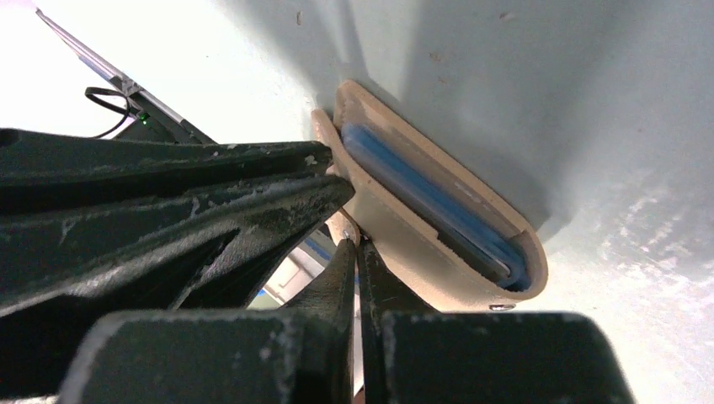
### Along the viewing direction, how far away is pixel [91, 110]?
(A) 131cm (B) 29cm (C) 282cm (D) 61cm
D

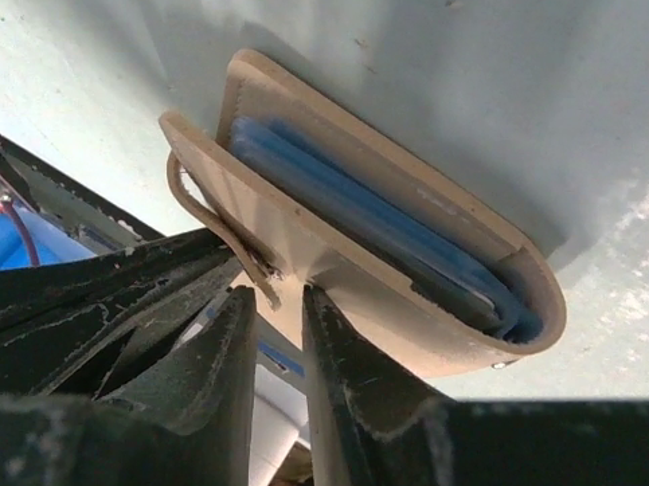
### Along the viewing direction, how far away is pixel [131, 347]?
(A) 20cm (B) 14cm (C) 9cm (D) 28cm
B

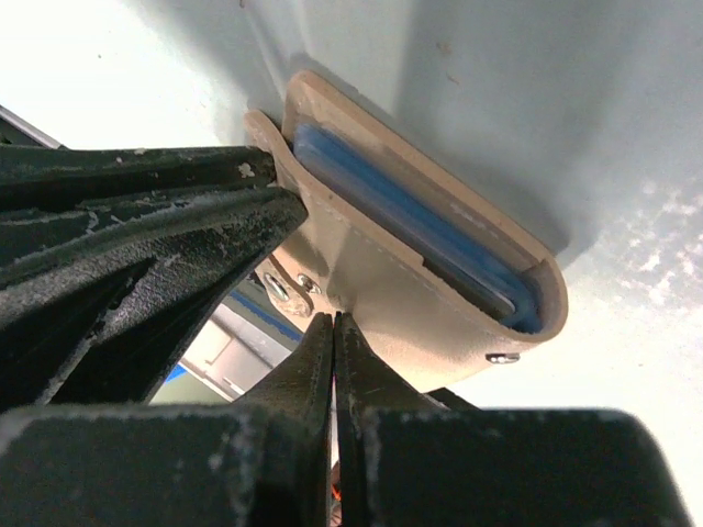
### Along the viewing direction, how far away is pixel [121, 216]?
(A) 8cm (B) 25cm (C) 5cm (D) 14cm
A

